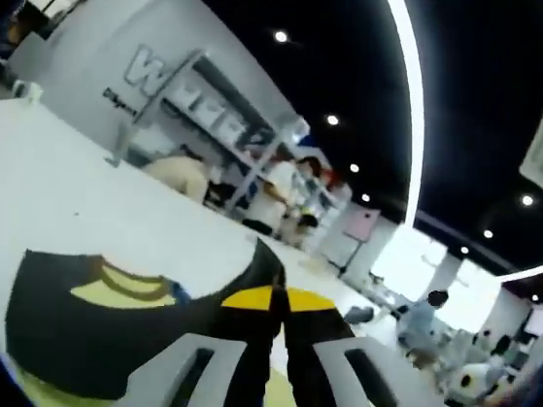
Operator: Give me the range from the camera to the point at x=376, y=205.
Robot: 440.8 centimeters
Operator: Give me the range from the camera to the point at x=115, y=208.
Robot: 38.5 centimeters
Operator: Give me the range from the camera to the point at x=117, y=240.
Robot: 30.3 centimeters
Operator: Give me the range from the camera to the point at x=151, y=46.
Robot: 151.4 centimeters
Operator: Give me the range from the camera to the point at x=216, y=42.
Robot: 193.6 centimeters
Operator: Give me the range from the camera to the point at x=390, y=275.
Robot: 391.7 centimeters
